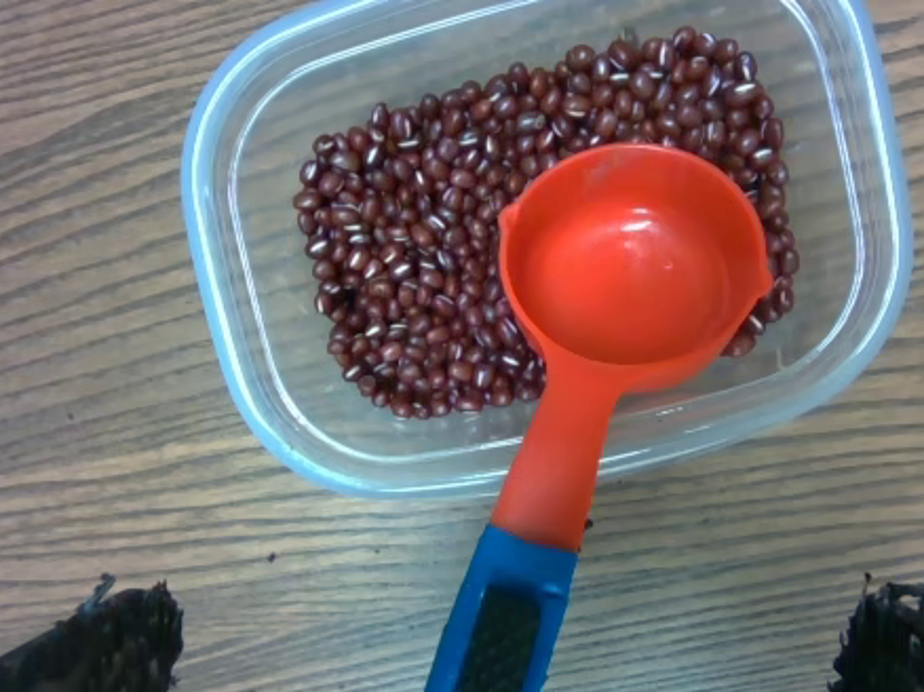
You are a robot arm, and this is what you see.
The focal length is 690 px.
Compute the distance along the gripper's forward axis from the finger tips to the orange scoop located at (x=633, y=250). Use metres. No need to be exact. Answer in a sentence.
The along-axis distance from the fingertips to the orange scoop located at (x=633, y=250) works out to 0.11 metres.
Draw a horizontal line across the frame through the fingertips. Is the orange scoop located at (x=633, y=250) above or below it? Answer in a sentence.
In the frame, the orange scoop located at (x=633, y=250) is above the fingertips.
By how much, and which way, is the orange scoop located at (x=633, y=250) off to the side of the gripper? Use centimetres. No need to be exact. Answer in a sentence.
The lateral move that lines the hand up with the orange scoop located at (x=633, y=250) is 3 centimetres right.
